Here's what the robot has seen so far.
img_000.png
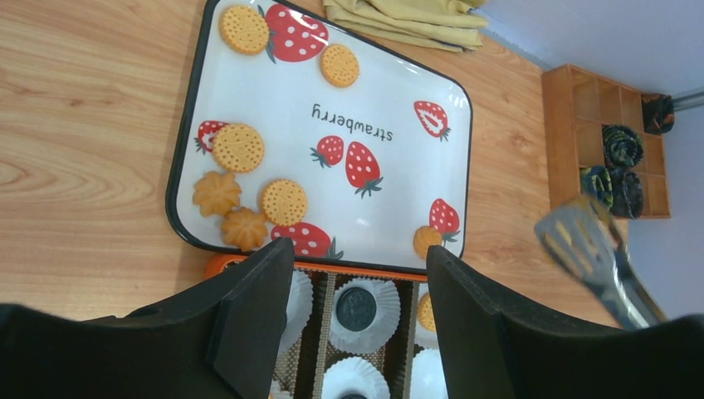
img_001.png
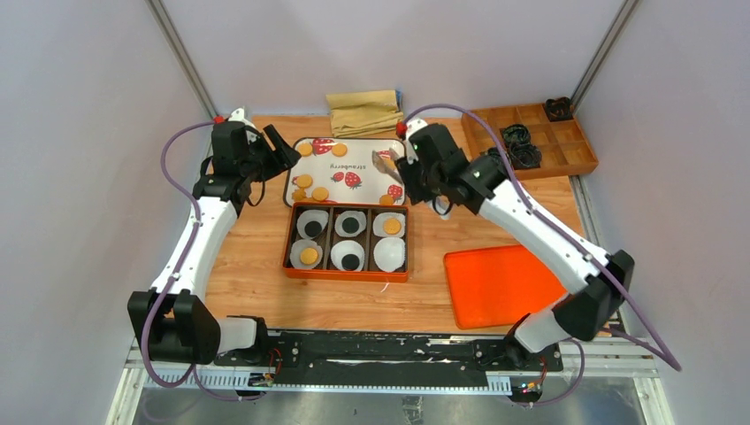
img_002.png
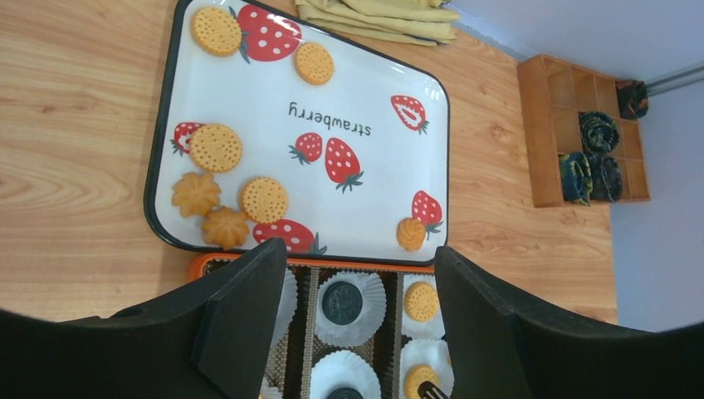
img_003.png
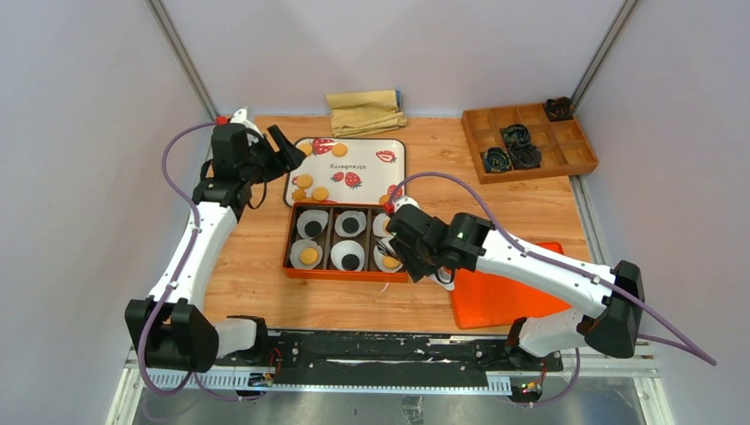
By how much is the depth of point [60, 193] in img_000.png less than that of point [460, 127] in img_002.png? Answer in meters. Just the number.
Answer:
0.265
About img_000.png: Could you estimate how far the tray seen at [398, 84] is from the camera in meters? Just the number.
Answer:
0.457
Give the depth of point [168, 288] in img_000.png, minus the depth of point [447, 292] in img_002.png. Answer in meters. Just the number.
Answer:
0.189
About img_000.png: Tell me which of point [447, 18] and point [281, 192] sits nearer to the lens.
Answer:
point [281, 192]
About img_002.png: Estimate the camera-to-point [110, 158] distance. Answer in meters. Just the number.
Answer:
0.308
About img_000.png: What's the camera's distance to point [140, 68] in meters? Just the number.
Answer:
0.316
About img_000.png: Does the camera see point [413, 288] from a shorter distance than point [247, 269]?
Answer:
no
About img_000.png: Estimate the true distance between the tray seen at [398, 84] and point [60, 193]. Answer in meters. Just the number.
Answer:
0.367
